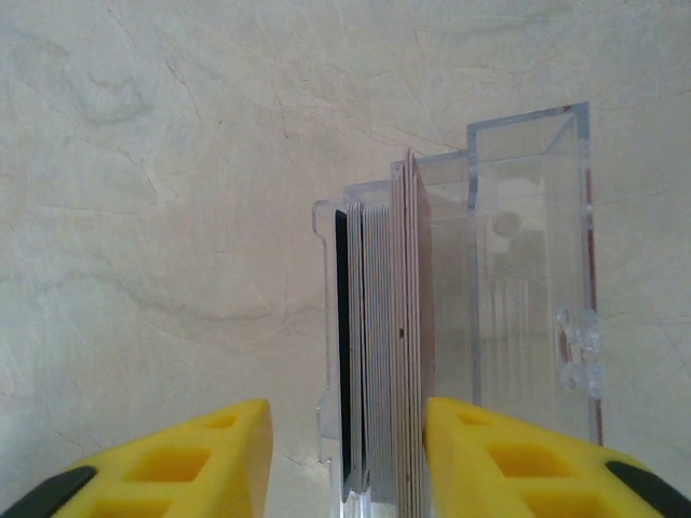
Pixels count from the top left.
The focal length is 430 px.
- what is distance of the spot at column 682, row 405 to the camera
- approx. 15.2 cm
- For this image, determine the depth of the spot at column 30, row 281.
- approx. 31.5 cm
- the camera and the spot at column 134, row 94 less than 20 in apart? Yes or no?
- yes
